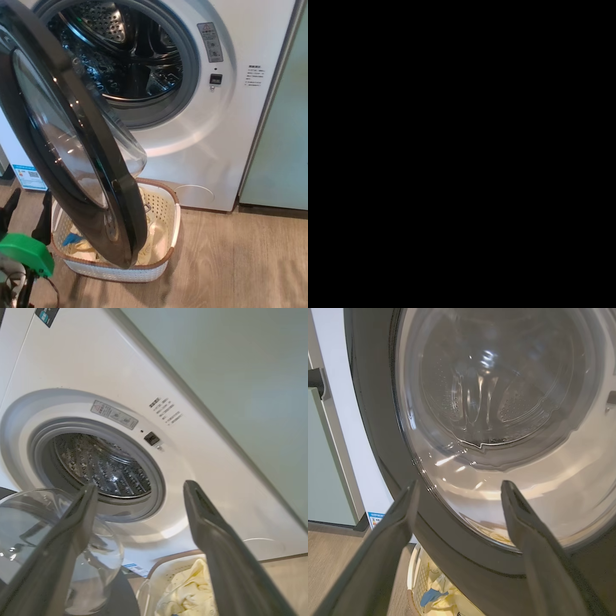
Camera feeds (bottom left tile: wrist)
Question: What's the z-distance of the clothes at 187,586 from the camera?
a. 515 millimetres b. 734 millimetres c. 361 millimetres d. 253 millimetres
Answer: a

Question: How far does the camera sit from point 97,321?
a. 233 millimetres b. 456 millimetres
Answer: a

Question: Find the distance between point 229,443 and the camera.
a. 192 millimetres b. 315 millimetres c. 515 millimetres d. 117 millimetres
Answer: b

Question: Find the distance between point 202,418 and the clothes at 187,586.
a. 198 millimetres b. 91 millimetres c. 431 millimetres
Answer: c

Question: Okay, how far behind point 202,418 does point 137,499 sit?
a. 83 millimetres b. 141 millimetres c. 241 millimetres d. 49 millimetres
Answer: c

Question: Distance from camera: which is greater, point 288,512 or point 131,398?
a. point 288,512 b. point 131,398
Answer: a

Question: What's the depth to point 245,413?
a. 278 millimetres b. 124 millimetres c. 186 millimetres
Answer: a

